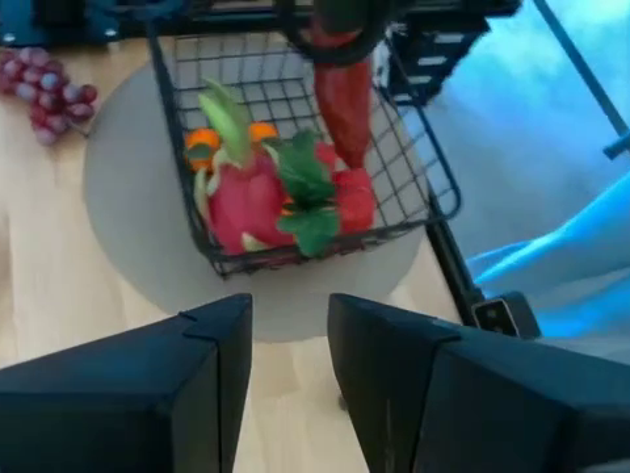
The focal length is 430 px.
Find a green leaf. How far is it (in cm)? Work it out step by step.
Location: (313, 225)
Opposite edges: (306, 212), (315, 255)
Apparent size = √((315 - 306)² + (255 - 212)²) = 44 px
Physical size ≈ 2.8 cm
Depth = focal length · physical size / apparent size = 430 · 2.8 / 44 = 27.4 cm
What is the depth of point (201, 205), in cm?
36.7
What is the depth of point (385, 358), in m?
0.08
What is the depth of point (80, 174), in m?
0.45
